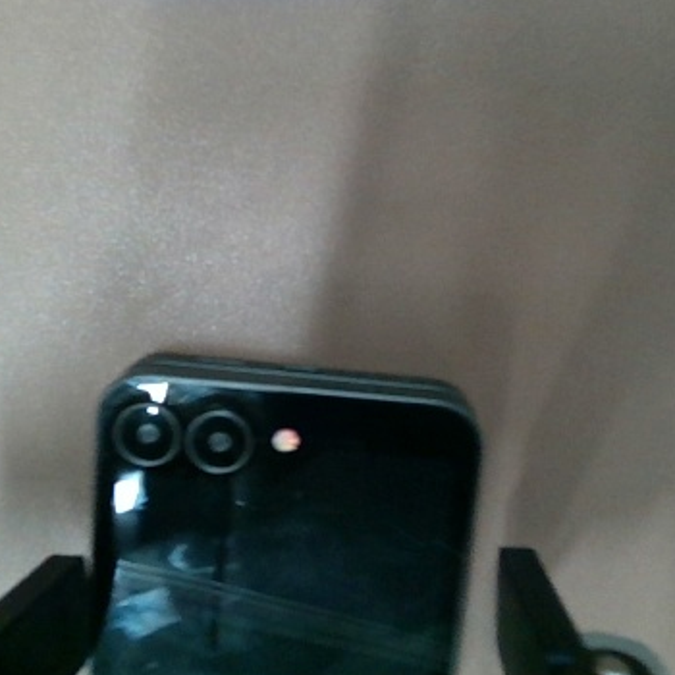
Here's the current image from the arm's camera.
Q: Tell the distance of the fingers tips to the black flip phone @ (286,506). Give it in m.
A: 0.031 m in a straight line.
